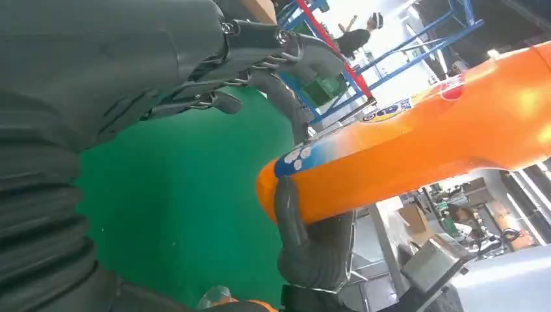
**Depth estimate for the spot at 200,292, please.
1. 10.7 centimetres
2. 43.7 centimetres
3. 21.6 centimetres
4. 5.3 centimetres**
2

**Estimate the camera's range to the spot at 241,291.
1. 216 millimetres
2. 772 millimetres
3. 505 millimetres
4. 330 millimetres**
3

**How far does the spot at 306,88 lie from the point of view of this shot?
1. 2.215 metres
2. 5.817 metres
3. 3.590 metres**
3

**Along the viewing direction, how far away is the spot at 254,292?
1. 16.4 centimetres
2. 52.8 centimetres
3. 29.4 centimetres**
2

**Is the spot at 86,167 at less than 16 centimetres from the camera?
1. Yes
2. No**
2

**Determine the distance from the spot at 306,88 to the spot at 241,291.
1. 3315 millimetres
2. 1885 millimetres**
1

